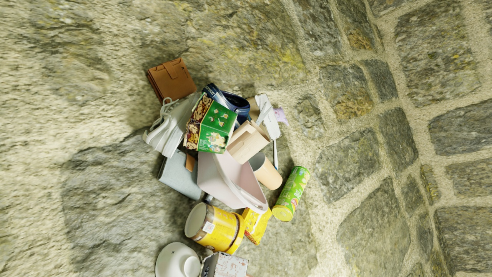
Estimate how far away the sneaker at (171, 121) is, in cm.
91.1
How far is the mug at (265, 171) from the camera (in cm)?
114.0
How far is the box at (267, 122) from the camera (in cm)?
121.4
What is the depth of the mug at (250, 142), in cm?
99.0
